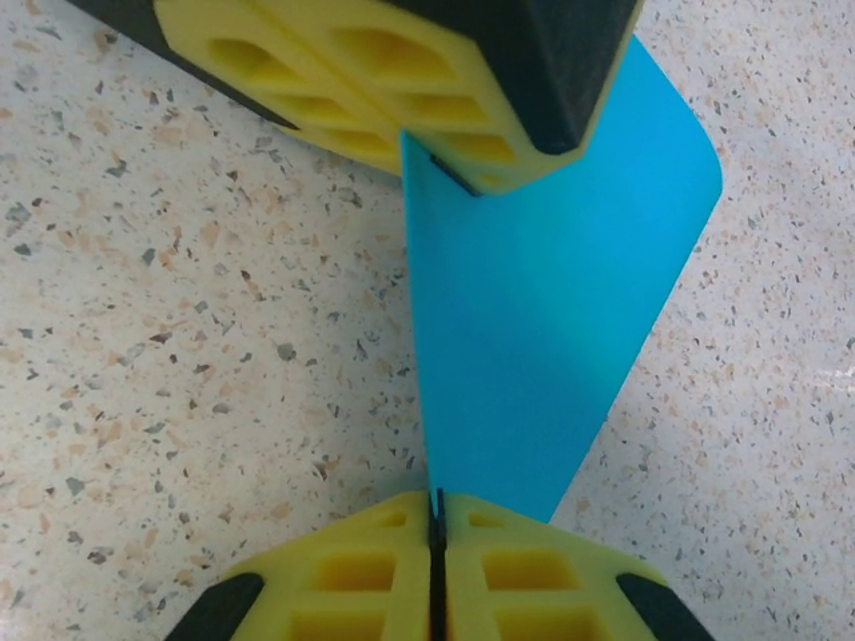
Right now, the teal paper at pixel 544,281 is 6.3 centimeters from the gripper tips.
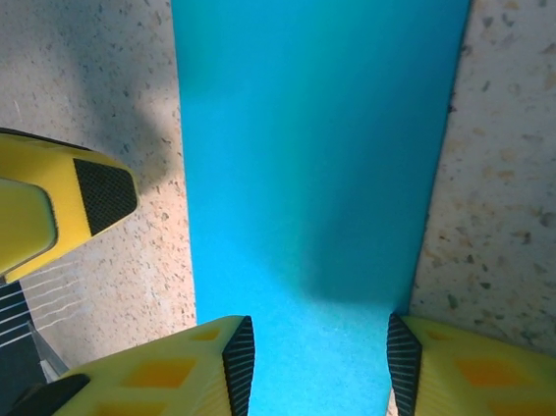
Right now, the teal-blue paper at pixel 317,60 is 6.5 centimeters from the gripper tips.
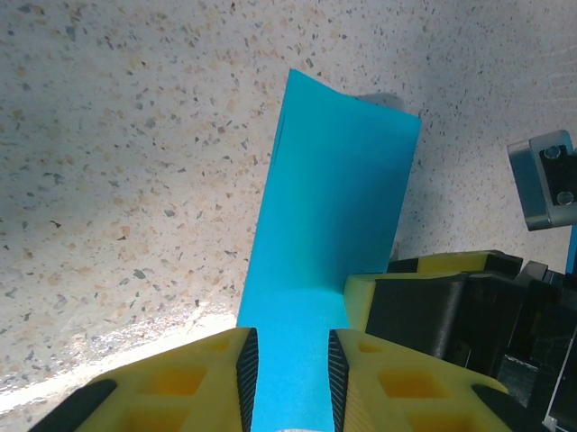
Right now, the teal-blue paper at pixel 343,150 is 12.5 centimeters from the gripper tips.
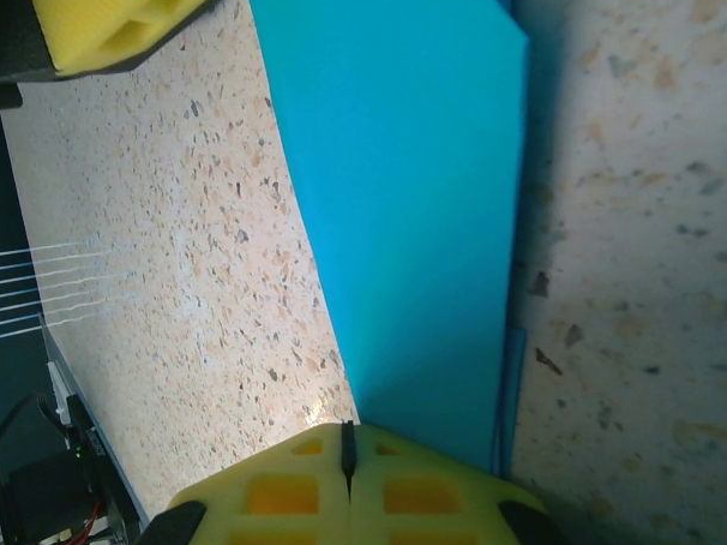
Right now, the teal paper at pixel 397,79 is 6.8 centimeters from the gripper tips.
